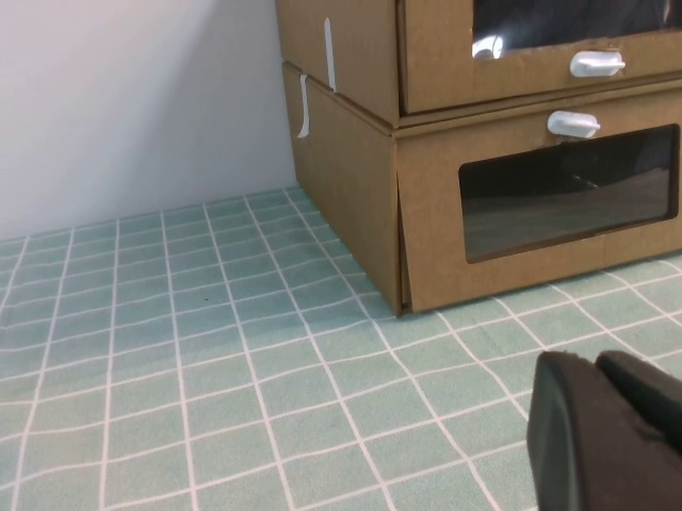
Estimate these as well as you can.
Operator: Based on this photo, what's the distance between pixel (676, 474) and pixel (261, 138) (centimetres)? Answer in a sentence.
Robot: A straight line from pixel (676, 474) to pixel (261, 138) would be 63.7 cm long.
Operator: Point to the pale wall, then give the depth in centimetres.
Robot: (129, 96), 62.7 cm
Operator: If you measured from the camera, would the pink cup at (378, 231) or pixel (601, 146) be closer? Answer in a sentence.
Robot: This image doesn't seem to have a pink cup in it.
